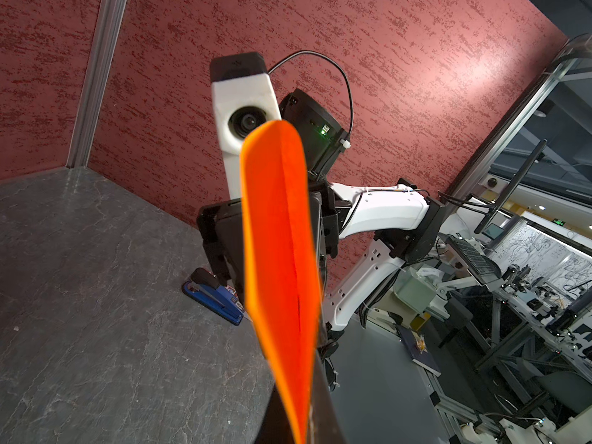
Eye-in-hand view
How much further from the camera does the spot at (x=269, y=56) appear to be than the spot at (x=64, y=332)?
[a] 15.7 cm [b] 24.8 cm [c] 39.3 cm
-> [b] 24.8 cm
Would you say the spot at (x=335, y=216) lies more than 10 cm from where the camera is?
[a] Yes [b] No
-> [a] Yes
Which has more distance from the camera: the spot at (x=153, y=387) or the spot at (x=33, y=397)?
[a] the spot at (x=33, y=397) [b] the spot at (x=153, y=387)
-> [b] the spot at (x=153, y=387)
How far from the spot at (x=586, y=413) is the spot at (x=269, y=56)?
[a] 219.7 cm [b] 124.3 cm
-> [b] 124.3 cm
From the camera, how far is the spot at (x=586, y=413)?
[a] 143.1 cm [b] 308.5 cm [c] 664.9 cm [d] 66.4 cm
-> [d] 66.4 cm
